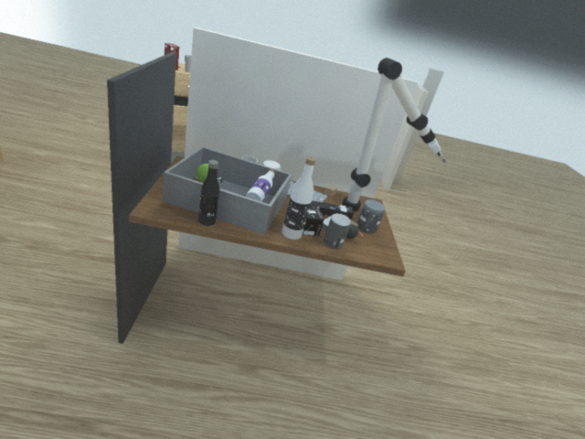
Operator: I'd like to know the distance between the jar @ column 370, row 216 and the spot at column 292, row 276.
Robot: 0.88 m.
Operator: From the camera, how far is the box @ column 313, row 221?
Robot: 1.36 m.
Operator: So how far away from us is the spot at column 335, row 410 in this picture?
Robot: 1.55 m.
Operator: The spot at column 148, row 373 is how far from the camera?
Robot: 1.51 m.
